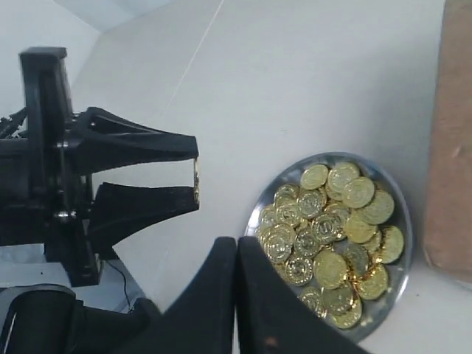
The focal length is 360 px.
Q1. If this photo were cut into a left photo and a right photo, which one, right or left, would the gold coin at (358, 192) mostly be missing from?
[1] right
[2] left
A1. [2]

Q2. Where would you grab the plate at (376, 311), its right or left side, to pull it in toward the middle of the image?
[1] right
[2] left
A2. [2]

